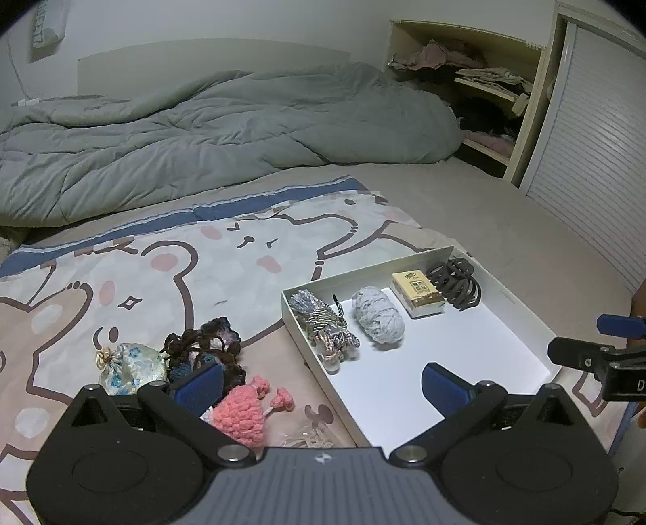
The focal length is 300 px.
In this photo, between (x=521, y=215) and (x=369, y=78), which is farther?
(x=369, y=78)

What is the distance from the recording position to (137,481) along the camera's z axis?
4.5 centimetres

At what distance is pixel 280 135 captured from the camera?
0.72 meters

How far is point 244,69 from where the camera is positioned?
0.90m

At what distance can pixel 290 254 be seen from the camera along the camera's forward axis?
489 mm

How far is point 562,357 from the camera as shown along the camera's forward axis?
6.14 inches

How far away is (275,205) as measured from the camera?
586 mm

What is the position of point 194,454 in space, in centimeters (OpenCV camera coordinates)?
(-3.0, 3.7, 5.9)

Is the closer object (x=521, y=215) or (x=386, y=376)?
(x=386, y=376)

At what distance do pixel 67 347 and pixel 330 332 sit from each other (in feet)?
1.16

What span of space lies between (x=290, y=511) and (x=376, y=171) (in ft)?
3.00

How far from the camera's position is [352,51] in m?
1.08

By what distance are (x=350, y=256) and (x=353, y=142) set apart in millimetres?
522

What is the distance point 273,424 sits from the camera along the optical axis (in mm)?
282

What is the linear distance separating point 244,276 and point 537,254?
0.72 metres

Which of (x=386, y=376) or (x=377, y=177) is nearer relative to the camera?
(x=386, y=376)

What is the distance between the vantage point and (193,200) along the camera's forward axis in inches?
24.07

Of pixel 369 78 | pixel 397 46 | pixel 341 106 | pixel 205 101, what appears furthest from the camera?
pixel 397 46

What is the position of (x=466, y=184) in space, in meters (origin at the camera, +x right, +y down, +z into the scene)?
(0.487, -0.380, 0.896)

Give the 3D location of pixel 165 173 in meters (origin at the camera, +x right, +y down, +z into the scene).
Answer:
(-0.363, -0.284, 0.585)

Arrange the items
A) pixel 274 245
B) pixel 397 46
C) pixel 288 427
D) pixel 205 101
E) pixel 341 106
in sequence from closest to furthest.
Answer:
1. pixel 288 427
2. pixel 274 245
3. pixel 205 101
4. pixel 341 106
5. pixel 397 46

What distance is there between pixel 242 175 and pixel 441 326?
57.7 centimetres

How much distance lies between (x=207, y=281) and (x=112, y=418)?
1.224 ft
